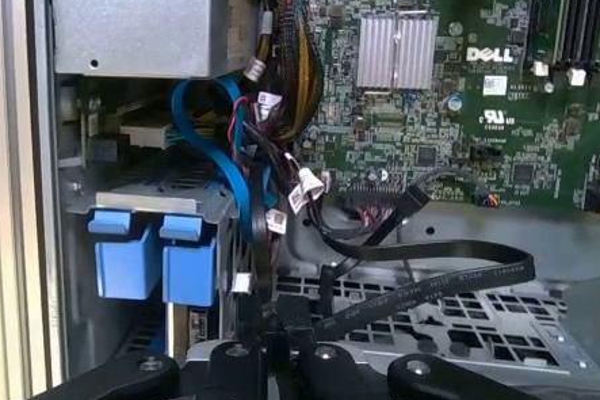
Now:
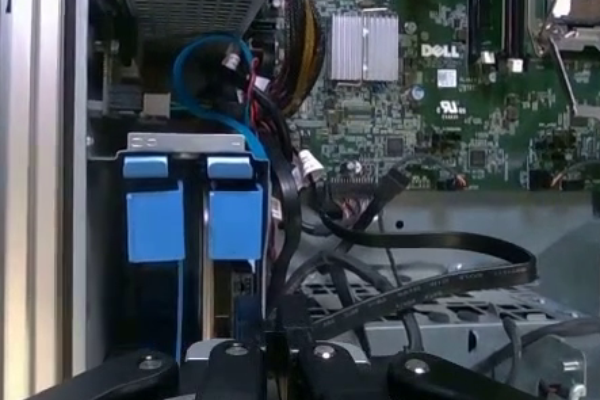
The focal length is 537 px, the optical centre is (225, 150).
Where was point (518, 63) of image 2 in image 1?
[579, 74]
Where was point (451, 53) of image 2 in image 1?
[503, 57]
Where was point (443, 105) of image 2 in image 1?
[487, 114]
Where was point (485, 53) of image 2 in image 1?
[538, 63]
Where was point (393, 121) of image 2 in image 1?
[427, 130]
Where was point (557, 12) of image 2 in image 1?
out of view
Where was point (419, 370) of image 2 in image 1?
on the gripper
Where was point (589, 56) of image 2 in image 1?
out of view
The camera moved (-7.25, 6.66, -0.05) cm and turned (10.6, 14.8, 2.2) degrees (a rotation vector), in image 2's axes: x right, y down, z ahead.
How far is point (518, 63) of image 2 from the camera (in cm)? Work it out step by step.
Same point in image 1: (579, 74)
Lens distortion: small
With the camera's turn undone = (579, 74) rotated by (-10.6, -14.8, -2.2) degrees = (402, 168)
Disparity in x = 402 − 518 = -116 px
Pixels from centre = 402 − 225 = 177 px
Depth = (focal length × move right − pixels from centre × move ahead) ÷ disparity = (537 × (-7.25) − 177 × (-0.05)) ÷ (-116) = (-3893.25 − (-8.85)) ÷ (-116) = -3884.4 ÷ (-116) = 33.5 cm
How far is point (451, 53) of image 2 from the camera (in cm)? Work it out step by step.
Same point in image 1: (503, 57)
Lens distortion: small
With the camera's turn undone = (503, 57) rotated by (-10.6, -14.8, -2.2) degrees = (340, 155)
Disparity in x = 340 − 451 = -111 px
Pixels from centre = 340 − 225 = 115 px
Depth = (focal length × move right − pixels from centre × move ahead) ÷ disparity = (537 × (-7.25) − 115 × (-0.05)) ÷ (-111) = (-3893.25 − (-5.75)) ÷ (-111) = -3887.5 ÷ (-111) = 35.0 cm
